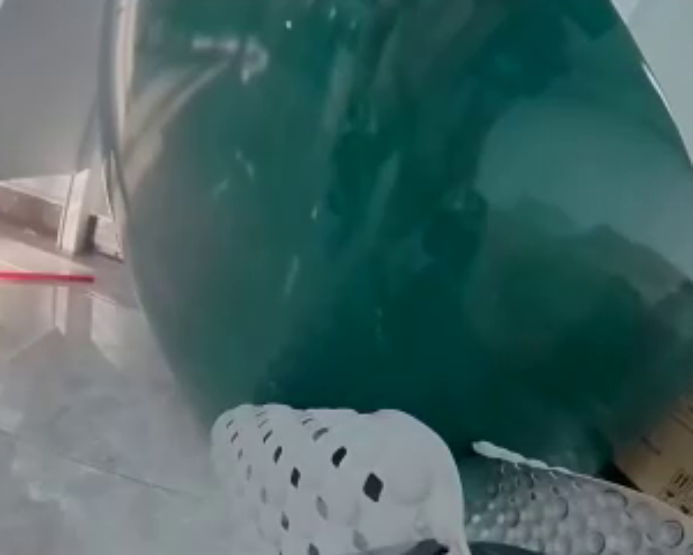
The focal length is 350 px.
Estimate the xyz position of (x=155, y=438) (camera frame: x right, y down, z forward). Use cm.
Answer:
(-24.9, 18.4, 40.6)

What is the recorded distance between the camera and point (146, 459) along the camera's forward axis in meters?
0.369

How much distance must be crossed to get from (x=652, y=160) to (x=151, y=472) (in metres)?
0.604

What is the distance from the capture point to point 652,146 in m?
0.242

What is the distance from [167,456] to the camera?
384mm

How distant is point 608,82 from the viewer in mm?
222

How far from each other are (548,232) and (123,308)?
29.71 inches

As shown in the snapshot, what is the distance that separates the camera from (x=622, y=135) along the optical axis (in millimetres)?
238

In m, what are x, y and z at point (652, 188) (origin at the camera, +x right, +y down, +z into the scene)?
(0.277, -0.104, 0.258)

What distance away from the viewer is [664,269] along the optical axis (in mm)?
302

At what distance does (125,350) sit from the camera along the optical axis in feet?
1.859

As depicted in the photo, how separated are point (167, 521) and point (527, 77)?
49.5 cm

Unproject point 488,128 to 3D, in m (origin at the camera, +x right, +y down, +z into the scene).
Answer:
(0.093, -0.110, 0.235)

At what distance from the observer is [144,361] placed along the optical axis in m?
0.555

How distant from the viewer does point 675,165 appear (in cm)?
24.9

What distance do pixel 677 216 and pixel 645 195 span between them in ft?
0.215

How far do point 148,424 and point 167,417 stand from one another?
0.030 metres
